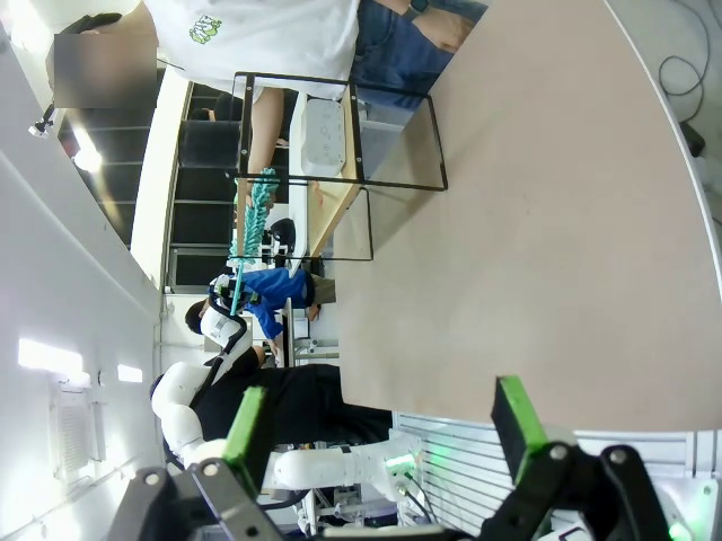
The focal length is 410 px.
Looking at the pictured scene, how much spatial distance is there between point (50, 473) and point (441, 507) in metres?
2.530

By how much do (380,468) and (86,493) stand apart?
2.794 m

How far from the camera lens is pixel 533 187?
0.458m

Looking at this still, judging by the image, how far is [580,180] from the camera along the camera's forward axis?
0.382 metres

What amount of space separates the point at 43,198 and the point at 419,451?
8.770ft

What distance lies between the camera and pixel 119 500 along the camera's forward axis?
294.4 centimetres

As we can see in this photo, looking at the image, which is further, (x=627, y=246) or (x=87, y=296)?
(x=87, y=296)

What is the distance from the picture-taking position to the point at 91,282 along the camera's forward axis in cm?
299.8

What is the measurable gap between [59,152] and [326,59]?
2.567 m

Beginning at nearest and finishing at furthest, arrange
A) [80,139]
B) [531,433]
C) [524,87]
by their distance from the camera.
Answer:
[531,433], [524,87], [80,139]

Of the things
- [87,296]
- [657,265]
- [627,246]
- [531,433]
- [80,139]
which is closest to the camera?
[531,433]

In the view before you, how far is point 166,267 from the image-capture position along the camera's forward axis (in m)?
4.989

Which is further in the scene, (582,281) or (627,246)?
(582,281)

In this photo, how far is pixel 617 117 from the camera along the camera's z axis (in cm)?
32.2

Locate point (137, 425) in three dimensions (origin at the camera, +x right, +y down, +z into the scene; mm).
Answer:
(-2585, 1690, 3953)

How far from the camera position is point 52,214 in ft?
7.182

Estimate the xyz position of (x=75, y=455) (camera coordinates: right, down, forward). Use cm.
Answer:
(-214.6, 132.8, 228.1)

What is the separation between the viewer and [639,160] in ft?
0.997

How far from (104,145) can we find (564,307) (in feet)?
19.189

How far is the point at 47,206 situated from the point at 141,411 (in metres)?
2.984

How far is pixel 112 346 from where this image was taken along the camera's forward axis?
3.429 m

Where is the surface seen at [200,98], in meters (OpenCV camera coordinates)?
(-2.231, -2.488, 4.912)

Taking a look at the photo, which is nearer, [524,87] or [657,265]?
[657,265]
